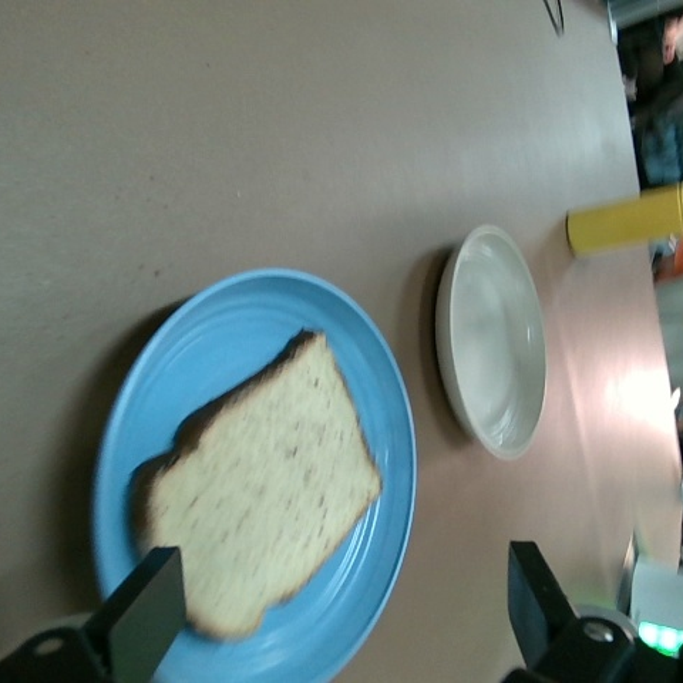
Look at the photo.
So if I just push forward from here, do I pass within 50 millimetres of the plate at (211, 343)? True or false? false
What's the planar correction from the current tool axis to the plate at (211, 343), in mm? 70 millimetres left; 56 millimetres up
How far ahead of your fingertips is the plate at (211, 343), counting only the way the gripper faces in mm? 95 millimetres
